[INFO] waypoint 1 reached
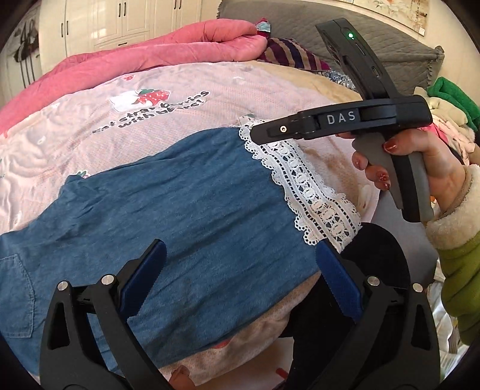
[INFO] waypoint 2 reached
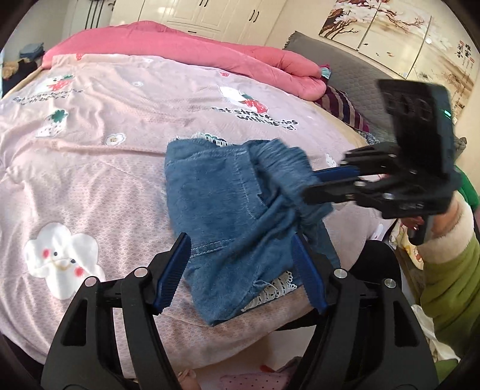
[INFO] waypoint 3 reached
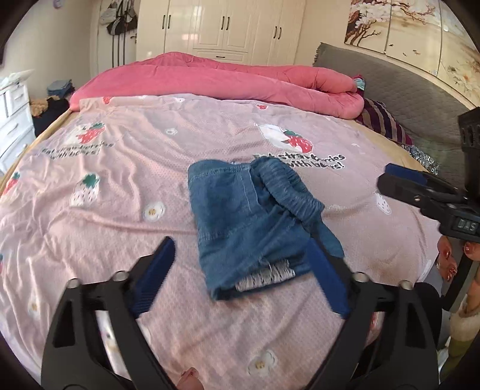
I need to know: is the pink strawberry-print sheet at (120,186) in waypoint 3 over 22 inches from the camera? no
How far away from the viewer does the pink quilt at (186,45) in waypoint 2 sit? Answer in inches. 21.3 inches
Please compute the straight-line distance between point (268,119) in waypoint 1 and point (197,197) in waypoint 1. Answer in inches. 8.2 inches
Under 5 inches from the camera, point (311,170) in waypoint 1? no
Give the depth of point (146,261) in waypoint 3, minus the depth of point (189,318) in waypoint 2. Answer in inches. -1.9 inches
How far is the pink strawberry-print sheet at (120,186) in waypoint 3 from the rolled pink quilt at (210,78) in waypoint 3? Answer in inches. 22.1 inches
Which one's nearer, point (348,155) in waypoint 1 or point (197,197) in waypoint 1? point (197,197) in waypoint 1
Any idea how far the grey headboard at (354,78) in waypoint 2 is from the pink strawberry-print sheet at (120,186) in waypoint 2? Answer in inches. 72.3 inches
